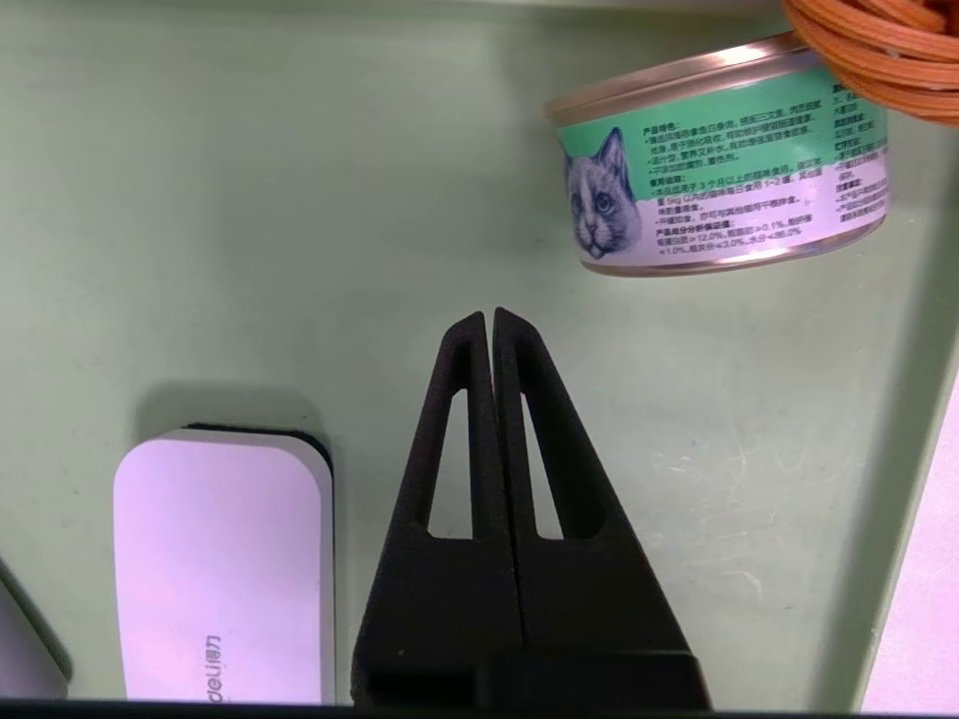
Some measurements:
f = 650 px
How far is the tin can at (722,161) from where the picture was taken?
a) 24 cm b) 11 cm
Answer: b
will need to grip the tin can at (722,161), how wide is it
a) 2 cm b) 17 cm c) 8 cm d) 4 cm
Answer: d
